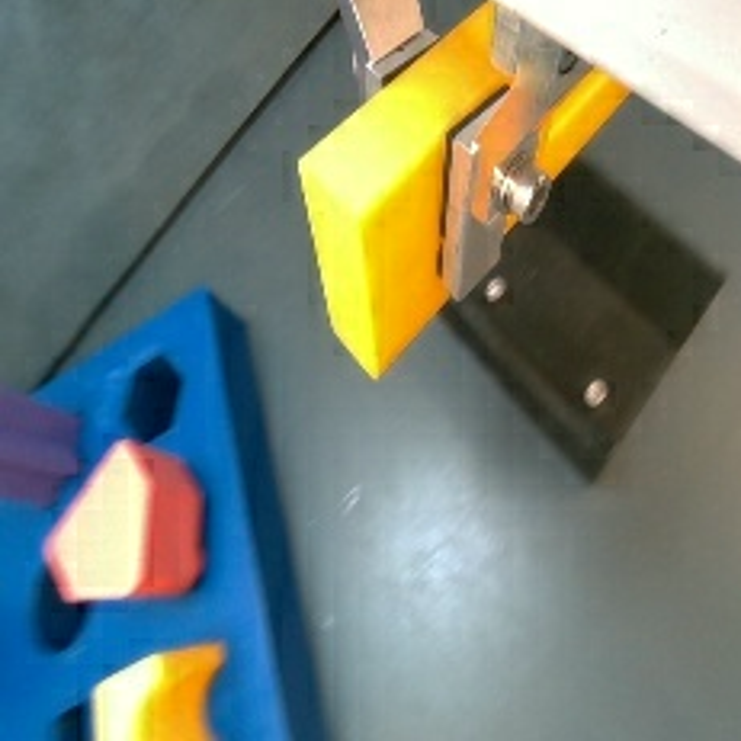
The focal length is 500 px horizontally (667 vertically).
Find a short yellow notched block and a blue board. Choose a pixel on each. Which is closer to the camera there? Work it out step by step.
Short yellow notched block: pixel (165, 697), depth ≈ 22.7 cm
Blue board: pixel (216, 428), depth ≈ 29.4 cm
Comparison: 22.7 < 29.4
Closer to the camera: short yellow notched block
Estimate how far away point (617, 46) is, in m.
0.069
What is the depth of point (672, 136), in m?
0.325
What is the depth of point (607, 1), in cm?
6.8
